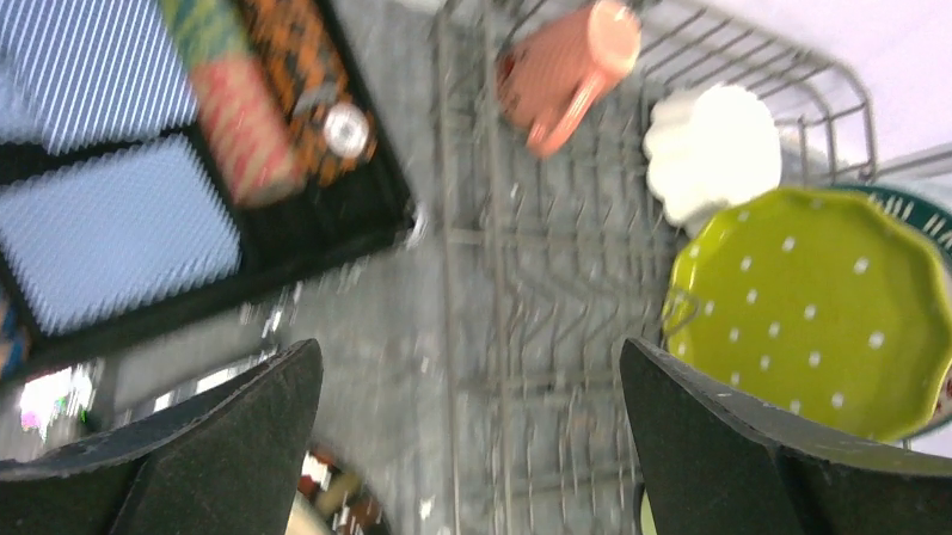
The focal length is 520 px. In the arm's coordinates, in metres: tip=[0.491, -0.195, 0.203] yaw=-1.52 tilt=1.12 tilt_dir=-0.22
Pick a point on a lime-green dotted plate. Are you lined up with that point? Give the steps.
Lime-green dotted plate: pixel (825, 329)
Going straight down, the gripper lands at: (325, 364)
Error right in the image ≈ 0.307 m
Error up in the image ≈ 0.022 m
Image right, in the arm's axes = (cos(yaw), sin(yaw)) = (cos(-1.52), sin(-1.52)) = (0.051, -0.999)
Image up, in the arm's axes = (-sin(yaw), cos(yaw)) = (0.999, 0.051)
Move = error right * image right + error up * image up = 0.307 * (0.051, -0.999) + 0.022 * (0.999, 0.051) = (0.038, -0.306) m
Target = tip + move = (0.491, -0.195) + (0.038, -0.306) = (0.529, -0.501) m
Distance to move = sqrt(0.038^2 + (-0.306)^2) = 0.308 m
Lined up (within 0.02 m)? 0.308 >= 0.02, so no
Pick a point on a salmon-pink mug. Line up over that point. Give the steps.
Salmon-pink mug: pixel (563, 68)
Going straight down, the gripper lands at: (325, 364)
Error right in the image ≈ 0.123 m
Error up in the image ≈ 0.186 m
Image right, in the arm's axes = (cos(yaw), sin(yaw)) = (cos(-1.52), sin(-1.52)) = (0.051, -0.999)
Image up, in the arm's axes = (-sin(yaw), cos(yaw)) = (0.999, 0.051)
Move = error right * image right + error up * image up = 0.123 * (0.051, -0.999) + 0.186 * (0.999, 0.051) = (0.192, -0.113) m
Target = tip + move = (0.491, -0.195) + (0.192, -0.113) = (0.683, -0.308) m
Distance to move = sqrt(0.192^2 + (-0.113)^2) = 0.223 m
Already lined up (within 0.02 m)? 0.223 >= 0.02, so no
